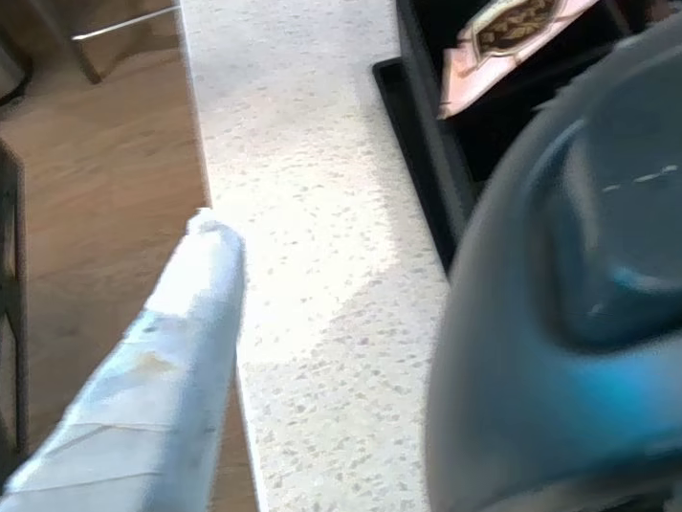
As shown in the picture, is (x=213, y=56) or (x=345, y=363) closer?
(x=345, y=363)

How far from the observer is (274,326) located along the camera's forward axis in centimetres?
29.6

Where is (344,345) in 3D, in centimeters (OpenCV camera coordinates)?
(0.3, 4.2, 28.3)

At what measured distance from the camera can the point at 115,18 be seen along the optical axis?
5.126 feet

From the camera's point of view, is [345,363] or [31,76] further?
[31,76]

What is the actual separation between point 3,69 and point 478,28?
4.815 feet

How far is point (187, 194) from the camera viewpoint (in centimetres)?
129.8

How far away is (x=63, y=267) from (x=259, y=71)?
1.04 meters

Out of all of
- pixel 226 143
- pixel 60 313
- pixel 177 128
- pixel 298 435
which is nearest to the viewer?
pixel 298 435

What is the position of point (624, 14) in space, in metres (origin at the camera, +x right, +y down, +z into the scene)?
(0.109, -0.092, 0.234)

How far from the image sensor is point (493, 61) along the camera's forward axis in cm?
24.9

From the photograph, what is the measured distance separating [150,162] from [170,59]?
0.30m

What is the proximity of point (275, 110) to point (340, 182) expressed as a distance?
69mm

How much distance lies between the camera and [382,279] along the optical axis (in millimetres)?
297

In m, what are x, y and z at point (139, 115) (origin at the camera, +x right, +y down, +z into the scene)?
(-0.452, -0.316, 1.434)

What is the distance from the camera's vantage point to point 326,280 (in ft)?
0.99

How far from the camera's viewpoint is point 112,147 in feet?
4.61

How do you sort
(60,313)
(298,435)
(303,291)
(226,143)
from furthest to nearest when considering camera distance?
(60,313), (226,143), (303,291), (298,435)

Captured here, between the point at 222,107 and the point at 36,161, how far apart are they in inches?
48.57

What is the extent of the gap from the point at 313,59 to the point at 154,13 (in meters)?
1.31

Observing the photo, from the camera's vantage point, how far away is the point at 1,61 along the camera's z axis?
1.44m

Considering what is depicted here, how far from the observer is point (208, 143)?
36.5 cm

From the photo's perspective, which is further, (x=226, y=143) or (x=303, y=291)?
(x=226, y=143)
